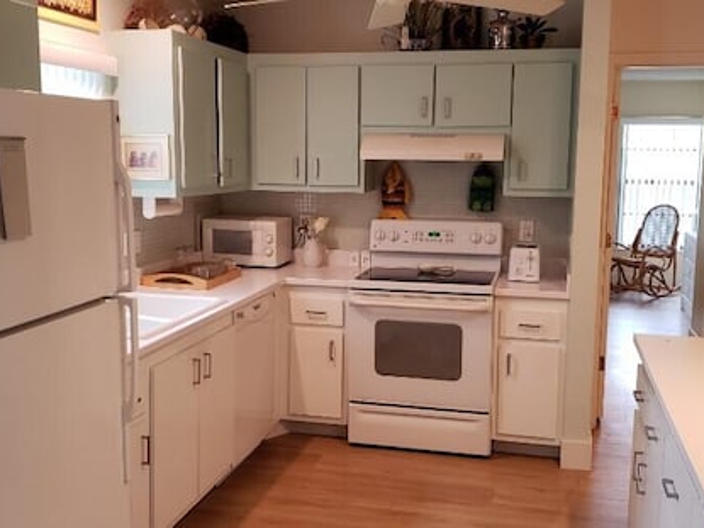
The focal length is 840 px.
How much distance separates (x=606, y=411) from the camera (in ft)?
16.4

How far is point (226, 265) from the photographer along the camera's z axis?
438 centimetres

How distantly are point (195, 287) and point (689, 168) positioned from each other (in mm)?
7440

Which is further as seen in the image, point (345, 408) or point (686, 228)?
point (686, 228)

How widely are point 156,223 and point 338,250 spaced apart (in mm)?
1093

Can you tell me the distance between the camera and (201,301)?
364cm

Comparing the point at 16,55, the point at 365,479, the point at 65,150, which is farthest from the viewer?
the point at 365,479

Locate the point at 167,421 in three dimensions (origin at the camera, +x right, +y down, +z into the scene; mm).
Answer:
(-677, 577, 3060)

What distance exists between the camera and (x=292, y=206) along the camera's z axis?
4.94 meters

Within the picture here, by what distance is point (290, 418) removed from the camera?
4479mm

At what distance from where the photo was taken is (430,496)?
377 centimetres

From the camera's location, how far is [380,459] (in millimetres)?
4196

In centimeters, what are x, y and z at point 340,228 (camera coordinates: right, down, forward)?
(-7, -21, 490)

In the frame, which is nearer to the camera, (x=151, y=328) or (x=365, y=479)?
(x=151, y=328)

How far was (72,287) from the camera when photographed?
2080 millimetres

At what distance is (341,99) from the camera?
14.5 feet

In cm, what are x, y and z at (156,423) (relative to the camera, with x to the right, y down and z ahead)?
(-69, 57, 298)

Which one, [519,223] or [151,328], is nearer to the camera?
[151,328]

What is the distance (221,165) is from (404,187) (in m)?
1.05

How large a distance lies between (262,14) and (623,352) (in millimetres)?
3792

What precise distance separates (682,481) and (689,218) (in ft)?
27.4

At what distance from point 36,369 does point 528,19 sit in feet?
10.7

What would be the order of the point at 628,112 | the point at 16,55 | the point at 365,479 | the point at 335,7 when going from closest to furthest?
the point at 16,55 < the point at 365,479 < the point at 335,7 < the point at 628,112
